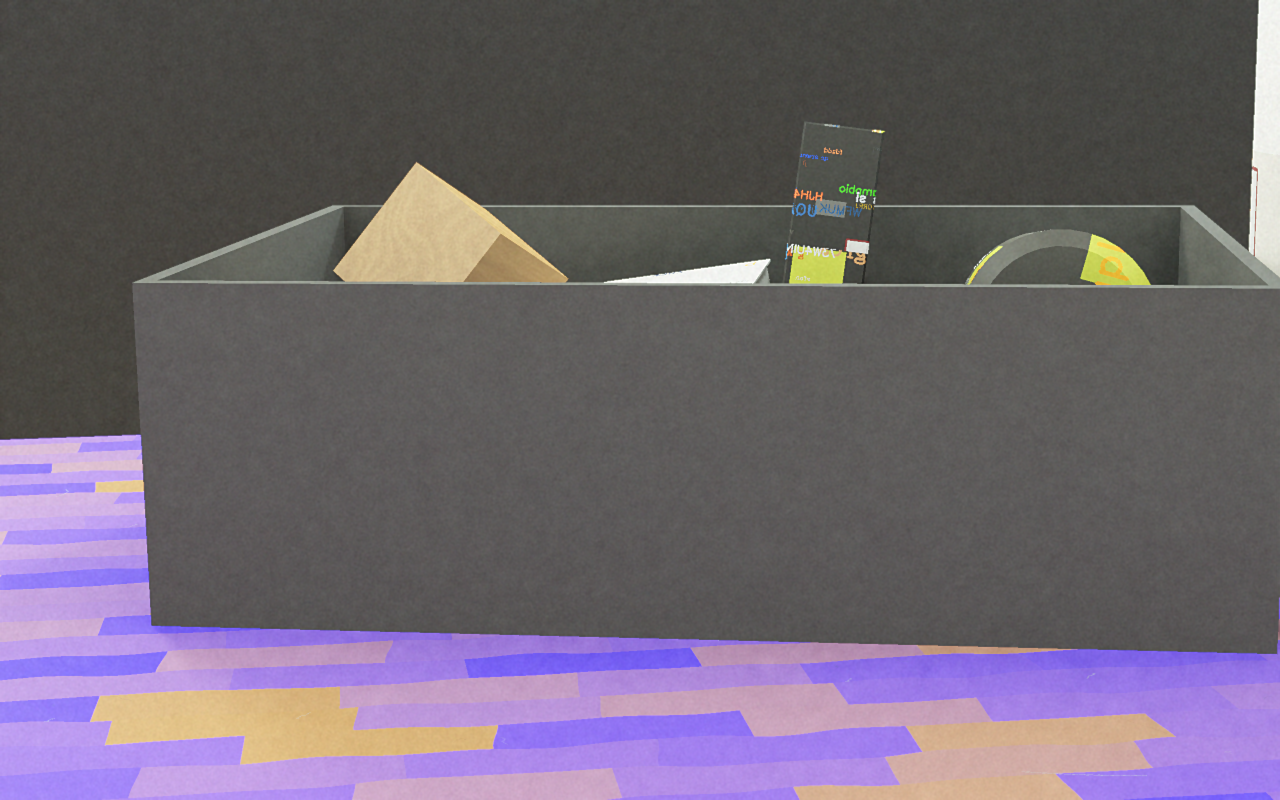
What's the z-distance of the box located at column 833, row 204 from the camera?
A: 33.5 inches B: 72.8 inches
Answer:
A
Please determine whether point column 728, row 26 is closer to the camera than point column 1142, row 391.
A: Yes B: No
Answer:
B
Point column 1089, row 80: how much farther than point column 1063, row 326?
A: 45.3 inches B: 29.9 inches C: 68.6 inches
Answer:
B
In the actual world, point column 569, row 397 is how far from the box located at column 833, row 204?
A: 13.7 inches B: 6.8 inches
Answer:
B
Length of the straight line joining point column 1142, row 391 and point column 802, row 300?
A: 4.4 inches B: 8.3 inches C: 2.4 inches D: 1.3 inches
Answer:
A
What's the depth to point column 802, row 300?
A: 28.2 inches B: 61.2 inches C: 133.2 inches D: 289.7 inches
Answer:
A
